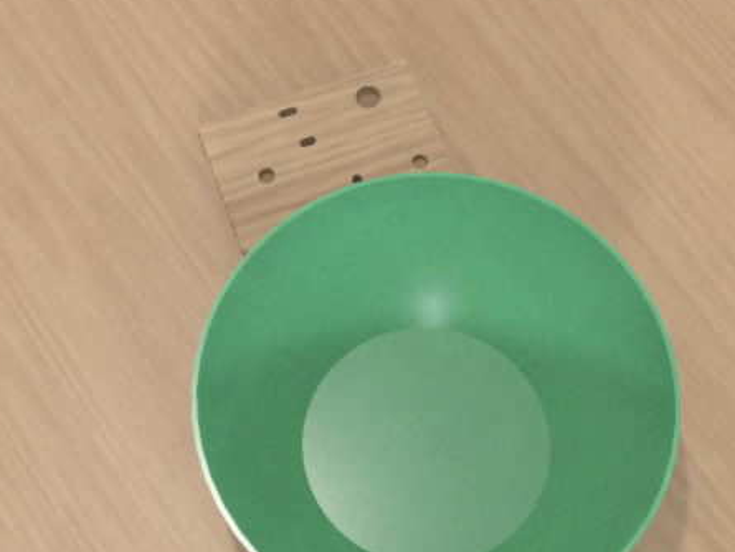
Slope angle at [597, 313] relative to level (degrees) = 64°
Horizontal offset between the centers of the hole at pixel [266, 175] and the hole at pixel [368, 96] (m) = 0.07 m
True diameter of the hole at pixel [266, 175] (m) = 0.01 m
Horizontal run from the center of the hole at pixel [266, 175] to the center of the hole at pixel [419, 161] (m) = 0.08 m
